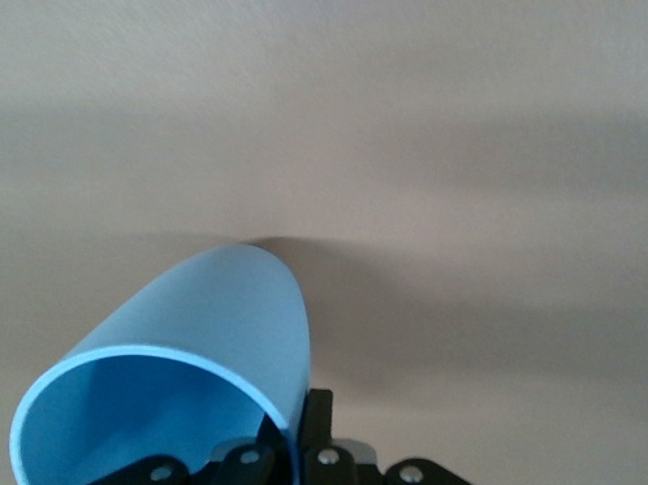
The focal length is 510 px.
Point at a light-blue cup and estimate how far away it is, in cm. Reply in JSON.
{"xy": [202, 355], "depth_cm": 11.9}
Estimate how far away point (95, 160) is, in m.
0.237
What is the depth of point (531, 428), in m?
0.255
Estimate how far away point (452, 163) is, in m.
0.218
